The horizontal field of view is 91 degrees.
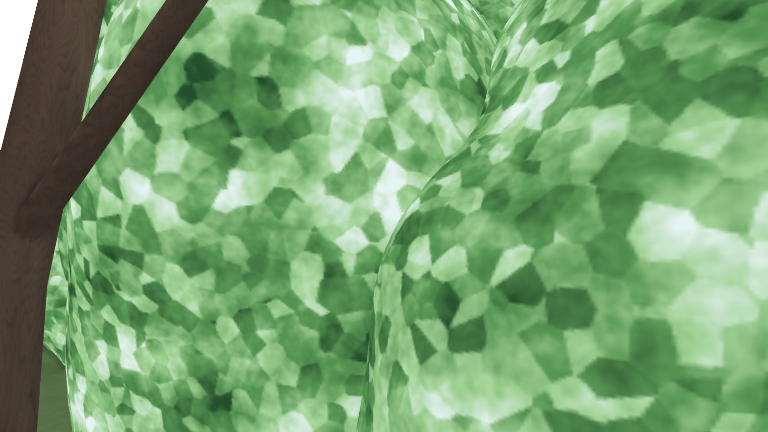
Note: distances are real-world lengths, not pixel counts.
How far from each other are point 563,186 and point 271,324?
1.150 metres

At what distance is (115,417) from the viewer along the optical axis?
176.2 cm

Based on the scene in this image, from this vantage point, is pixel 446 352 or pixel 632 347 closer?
pixel 632 347

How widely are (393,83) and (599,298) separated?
102.7cm

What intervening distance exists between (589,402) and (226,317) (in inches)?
49.71

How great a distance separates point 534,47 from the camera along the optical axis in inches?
57.51

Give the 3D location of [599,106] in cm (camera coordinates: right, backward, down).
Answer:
(59.9, -104.9, -30.5)

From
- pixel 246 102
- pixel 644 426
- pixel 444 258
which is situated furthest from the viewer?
pixel 246 102

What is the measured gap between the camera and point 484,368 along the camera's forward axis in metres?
0.965

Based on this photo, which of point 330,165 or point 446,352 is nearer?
point 446,352

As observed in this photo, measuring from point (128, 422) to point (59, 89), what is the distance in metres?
1.467

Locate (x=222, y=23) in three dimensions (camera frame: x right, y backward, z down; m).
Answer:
(-0.548, -1.279, -0.653)

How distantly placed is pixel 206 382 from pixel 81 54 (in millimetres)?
1283

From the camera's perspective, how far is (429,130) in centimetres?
151.9

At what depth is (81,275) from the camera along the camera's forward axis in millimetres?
1649

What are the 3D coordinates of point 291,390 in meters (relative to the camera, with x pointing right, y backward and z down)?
(-0.368, -1.499, 0.694)

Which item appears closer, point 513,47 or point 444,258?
point 444,258

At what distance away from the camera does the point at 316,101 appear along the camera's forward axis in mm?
1366

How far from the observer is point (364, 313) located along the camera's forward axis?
1474 millimetres

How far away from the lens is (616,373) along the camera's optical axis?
0.832 metres

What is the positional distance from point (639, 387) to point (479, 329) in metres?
0.359

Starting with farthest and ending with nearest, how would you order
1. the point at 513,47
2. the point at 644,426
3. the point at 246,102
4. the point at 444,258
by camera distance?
the point at 513,47 > the point at 246,102 > the point at 444,258 > the point at 644,426

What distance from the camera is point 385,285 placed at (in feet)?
4.411
